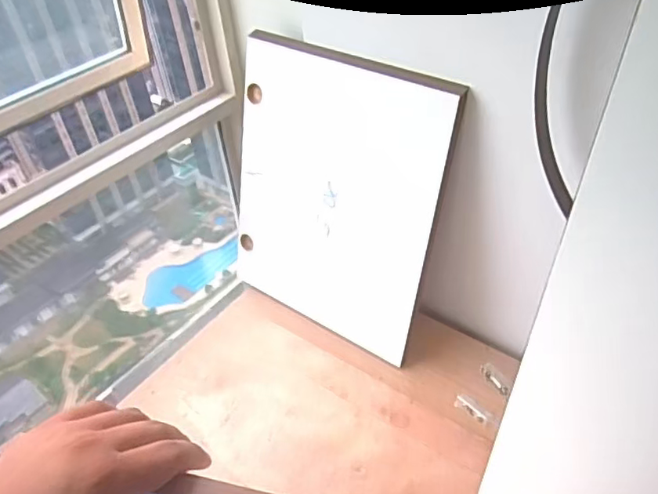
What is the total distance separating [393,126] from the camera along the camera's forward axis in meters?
0.819

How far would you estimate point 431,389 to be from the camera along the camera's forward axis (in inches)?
36.08

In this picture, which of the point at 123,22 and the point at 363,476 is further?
the point at 123,22

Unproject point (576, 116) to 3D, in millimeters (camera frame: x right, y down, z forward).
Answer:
(291, -154, 666)

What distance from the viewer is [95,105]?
1179mm

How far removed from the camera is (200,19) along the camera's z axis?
1.014 meters

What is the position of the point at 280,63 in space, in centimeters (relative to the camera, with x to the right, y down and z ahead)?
(-7.6, -29.2, 91.2)

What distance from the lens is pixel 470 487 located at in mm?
788

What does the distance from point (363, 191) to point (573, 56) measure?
358 mm

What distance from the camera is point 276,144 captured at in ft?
3.232

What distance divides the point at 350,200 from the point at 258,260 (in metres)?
0.270

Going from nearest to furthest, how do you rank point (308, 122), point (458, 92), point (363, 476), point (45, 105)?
1. point (458, 92)
2. point (363, 476)
3. point (308, 122)
4. point (45, 105)

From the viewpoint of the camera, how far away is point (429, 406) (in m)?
0.893

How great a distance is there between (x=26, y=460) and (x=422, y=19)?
743 mm

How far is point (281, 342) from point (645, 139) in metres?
0.653

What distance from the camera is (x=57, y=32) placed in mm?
1056

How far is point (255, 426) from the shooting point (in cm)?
89.6

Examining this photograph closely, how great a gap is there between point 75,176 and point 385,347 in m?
0.581

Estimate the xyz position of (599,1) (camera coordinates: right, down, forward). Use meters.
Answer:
(0.290, -0.263, 0.604)

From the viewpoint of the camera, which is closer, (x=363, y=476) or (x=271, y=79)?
(x=363, y=476)

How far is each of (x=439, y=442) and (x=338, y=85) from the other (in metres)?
0.556

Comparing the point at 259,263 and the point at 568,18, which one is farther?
the point at 259,263

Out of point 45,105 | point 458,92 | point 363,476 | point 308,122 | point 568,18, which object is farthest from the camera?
point 45,105
